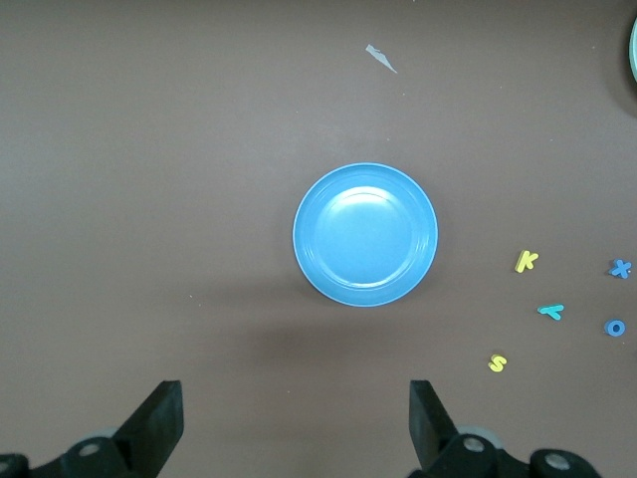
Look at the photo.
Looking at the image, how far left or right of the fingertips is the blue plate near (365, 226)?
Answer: From here, 2.8 inches right.
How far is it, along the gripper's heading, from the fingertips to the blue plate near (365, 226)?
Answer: The blue plate near (365, 226) is 15.3 inches ahead.
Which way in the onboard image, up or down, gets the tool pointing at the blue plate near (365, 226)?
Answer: The answer is up.
